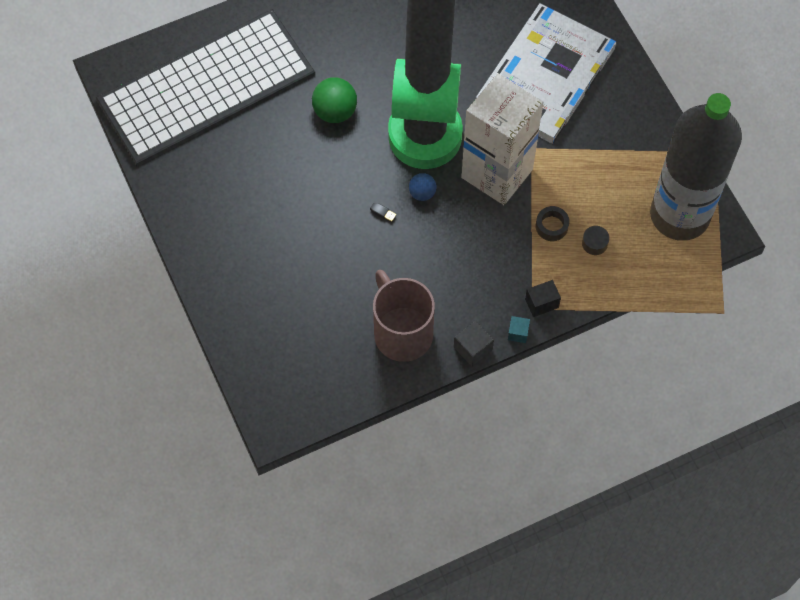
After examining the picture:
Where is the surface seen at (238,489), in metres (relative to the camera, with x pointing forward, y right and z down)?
(2.967, -0.294, 0.345)

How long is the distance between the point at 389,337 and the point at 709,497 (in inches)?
21.75

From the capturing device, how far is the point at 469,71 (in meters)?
2.45

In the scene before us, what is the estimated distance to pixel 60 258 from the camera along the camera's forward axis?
3152 millimetres

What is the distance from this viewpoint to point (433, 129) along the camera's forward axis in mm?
2320

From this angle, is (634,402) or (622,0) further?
(622,0)

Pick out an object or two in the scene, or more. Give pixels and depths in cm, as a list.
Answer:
- keyboard [204, 87]: 241.8 cm
- block [518, 329]: 225.2 cm

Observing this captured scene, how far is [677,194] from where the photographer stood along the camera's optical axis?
2.22 m

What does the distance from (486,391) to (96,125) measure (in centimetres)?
95.7

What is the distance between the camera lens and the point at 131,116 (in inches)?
94.41

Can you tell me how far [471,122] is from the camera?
2.21 metres

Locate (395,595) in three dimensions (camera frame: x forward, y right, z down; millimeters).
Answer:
(1597, -4, 289)

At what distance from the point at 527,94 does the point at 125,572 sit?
1.23 metres

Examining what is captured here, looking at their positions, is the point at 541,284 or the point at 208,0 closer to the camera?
the point at 541,284

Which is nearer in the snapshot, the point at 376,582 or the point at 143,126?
the point at 143,126

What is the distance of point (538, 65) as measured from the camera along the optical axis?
2.43 metres

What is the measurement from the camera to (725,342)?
10.108 ft

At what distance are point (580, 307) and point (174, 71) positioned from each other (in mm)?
699
